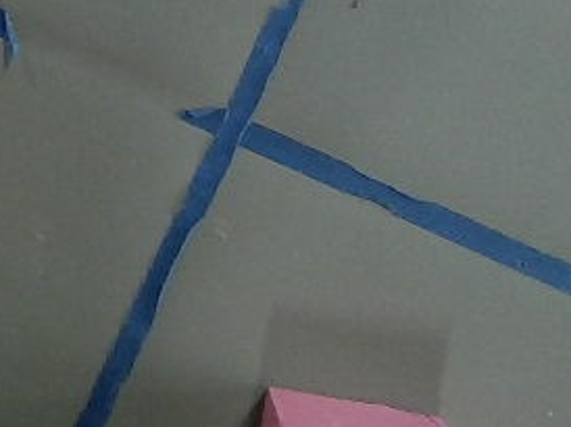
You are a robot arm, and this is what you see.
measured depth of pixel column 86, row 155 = 33.5 cm.
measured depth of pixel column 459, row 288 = 35.8 cm.
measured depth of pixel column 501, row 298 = 36.0 cm.
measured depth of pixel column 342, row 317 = 35.4 cm.
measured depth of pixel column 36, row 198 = 33.5 cm.
